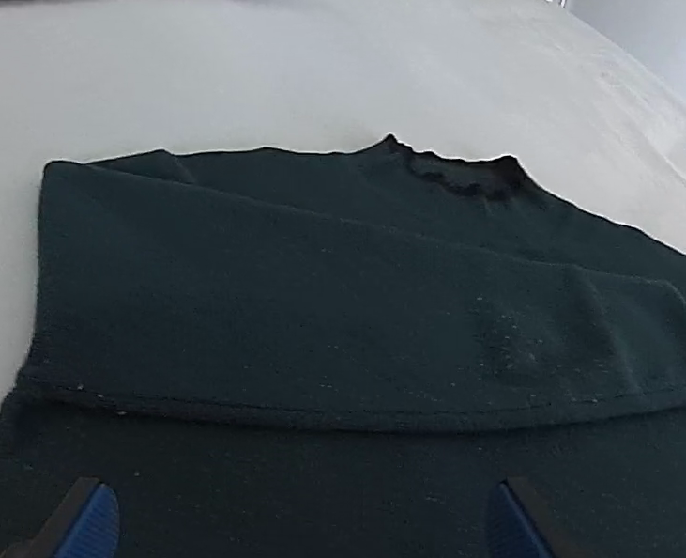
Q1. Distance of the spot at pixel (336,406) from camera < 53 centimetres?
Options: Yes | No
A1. Yes

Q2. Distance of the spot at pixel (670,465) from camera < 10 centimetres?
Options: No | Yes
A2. No

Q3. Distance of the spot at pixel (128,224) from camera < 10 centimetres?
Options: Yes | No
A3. No

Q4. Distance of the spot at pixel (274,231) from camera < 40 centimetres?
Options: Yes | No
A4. Yes

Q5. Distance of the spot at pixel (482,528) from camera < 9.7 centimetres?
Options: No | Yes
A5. No

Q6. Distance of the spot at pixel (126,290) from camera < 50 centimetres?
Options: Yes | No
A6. Yes

